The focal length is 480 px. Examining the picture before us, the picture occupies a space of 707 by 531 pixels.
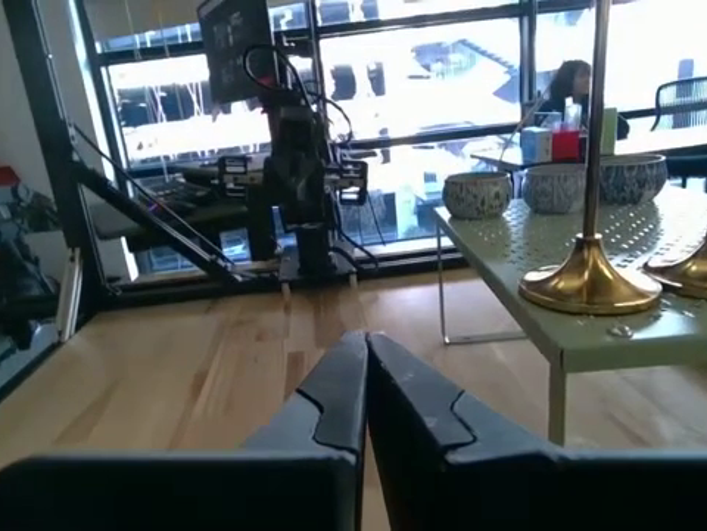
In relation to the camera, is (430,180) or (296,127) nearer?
(296,127)

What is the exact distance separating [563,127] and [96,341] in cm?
227.7

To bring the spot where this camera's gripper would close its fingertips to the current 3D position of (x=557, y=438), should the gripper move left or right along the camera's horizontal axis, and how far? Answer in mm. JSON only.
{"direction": "right", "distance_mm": 87}

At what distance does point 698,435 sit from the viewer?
36.6cm

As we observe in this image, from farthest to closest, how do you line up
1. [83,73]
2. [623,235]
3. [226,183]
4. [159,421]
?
[83,73], [226,183], [159,421], [623,235]

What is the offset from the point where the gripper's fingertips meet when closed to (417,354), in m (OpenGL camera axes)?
(0.065, -0.079, -0.417)

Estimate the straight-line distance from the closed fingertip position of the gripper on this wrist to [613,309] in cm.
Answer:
16.7

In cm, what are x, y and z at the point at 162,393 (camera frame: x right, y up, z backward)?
(-20.2, -13.5, -49.2)

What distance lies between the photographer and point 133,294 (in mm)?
764

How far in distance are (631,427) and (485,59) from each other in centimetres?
361.4

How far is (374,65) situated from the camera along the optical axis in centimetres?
351.8

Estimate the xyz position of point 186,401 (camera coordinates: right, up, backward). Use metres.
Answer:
(-0.170, -0.138, -0.473)

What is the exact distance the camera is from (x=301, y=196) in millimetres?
575

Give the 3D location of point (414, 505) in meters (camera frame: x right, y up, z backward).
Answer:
(0.009, -0.035, -0.070)

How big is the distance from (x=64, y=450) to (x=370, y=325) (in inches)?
14.02

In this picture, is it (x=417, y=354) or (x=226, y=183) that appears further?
(x=226, y=183)

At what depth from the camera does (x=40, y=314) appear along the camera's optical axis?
2.451 ft

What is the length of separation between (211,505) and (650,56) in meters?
4.444

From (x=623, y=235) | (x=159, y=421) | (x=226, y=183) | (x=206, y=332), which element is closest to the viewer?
(x=623, y=235)

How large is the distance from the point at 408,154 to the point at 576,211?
3.293 meters

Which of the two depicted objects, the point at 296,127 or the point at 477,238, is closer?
the point at 477,238

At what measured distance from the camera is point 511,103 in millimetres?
3606

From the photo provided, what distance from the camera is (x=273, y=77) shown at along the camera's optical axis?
128.5 cm

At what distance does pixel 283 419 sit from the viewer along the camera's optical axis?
0.212 feet

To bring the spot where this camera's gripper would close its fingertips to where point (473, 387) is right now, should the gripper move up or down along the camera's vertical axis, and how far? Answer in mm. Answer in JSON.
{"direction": "down", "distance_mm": 95}

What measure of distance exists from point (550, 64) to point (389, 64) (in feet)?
3.833

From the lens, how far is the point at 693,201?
41.8 cm
